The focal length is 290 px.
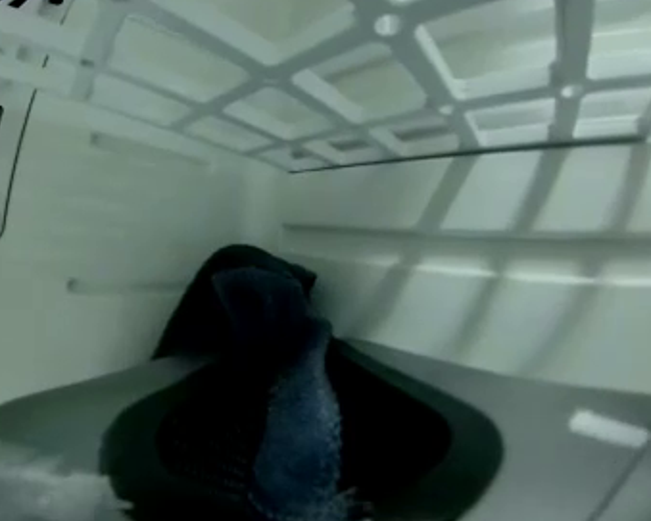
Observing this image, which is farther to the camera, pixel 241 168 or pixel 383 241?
pixel 241 168

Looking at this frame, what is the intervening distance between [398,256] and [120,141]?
121 millimetres

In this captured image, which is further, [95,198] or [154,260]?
[154,260]

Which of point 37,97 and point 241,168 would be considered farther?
point 241,168

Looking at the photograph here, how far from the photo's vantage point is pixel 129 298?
111mm

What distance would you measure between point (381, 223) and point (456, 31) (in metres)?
0.09

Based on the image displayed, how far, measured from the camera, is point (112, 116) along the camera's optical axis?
8.9 centimetres

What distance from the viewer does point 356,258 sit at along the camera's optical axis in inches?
4.68

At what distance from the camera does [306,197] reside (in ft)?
0.44

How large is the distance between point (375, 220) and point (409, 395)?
64mm

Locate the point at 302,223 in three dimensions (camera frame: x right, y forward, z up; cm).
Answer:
(-1.1, 13.6, 1.7)

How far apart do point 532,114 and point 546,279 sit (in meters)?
0.05

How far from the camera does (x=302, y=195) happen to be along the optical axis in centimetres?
13.6

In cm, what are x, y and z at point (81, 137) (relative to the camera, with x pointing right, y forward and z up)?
(-9.5, 8.2, 4.4)

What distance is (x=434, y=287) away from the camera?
100 millimetres

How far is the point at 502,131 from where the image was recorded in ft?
0.28

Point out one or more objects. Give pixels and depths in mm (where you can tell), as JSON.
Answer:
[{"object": "grid shelf", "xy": [394, 20]}, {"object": "dark blue cloth", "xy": [252, 298], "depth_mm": 101}]

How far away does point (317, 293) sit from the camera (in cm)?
13.6
